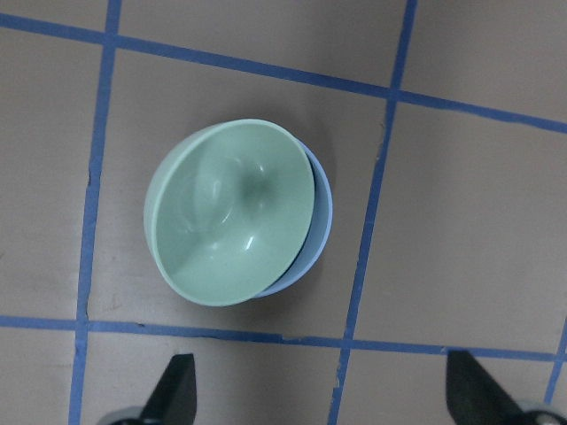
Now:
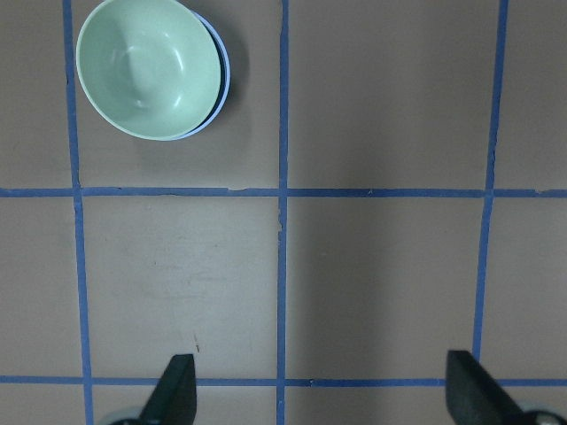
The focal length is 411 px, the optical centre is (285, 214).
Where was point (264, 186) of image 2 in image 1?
[325, 335]
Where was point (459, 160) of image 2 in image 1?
[538, 323]
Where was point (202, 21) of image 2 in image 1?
[304, 156]
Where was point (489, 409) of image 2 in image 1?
on the gripper
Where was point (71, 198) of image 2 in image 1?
[72, 333]
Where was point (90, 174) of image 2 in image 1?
[104, 306]
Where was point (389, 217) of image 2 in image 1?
hidden
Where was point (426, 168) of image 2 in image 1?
[504, 328]
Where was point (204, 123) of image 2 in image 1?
[280, 275]
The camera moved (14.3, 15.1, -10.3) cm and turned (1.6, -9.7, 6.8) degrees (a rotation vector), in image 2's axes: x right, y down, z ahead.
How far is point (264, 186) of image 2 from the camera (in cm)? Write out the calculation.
Same point in image 1: (325, 335)
Lens distortion: small
Without the rotation = (325, 335) rotated by (-1.6, 9.7, -6.8) degrees = (413, 342)
Disparity in y = 342 − 186 = 156 px
Pixels from centre = 342 − 214 = 128 px
Depth = (focal length × move down − pixels from centre × move ahead) ÷ disparity = (411 × 15.1 − 128 × (-10.3)) ÷ 156 = (6206.1 − (-1318.4)) ÷ 156 = 7524.5 ÷ 156 = 48.2 cm
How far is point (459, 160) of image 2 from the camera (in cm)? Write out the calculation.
Same point in image 1: (538, 323)
Lens distortion: small
Without the rotation = (538, 323) rotated by (-1.6, 9.7, -6.8) degrees = (663, 311)
Disparity in x = 663 − 459 = 204 px
Pixels from centre = 663 − 285 = 378 px
Depth = (focal length × move right − pixels from centre × move ahead) ÷ disparity = (411 × 14.3 − 378 × (-10.3)) ÷ 204 = (5877.3 − (-3893.4)) ÷ 204 = 9770.7 ÷ 204 = 47.9 cm
